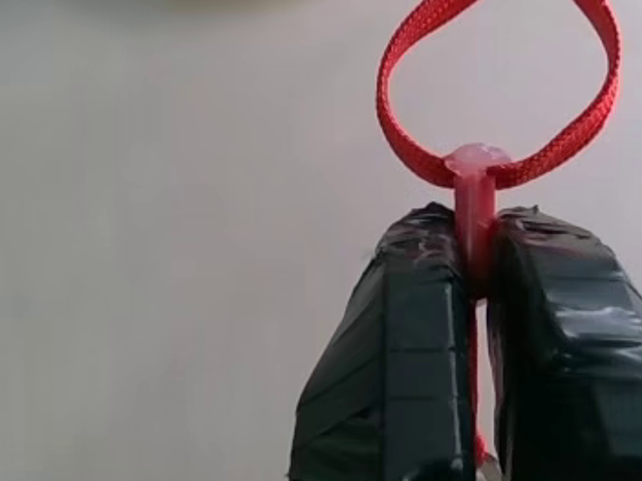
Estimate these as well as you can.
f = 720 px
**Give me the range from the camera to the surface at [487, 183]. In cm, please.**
9.1 centimetres

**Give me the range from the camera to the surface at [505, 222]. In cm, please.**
8.6 centimetres

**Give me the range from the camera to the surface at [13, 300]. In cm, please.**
19.0 centimetres

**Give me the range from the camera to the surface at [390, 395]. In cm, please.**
6.2 centimetres

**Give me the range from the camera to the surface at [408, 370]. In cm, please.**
6.4 centimetres

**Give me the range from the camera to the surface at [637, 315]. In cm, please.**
6.6 centimetres

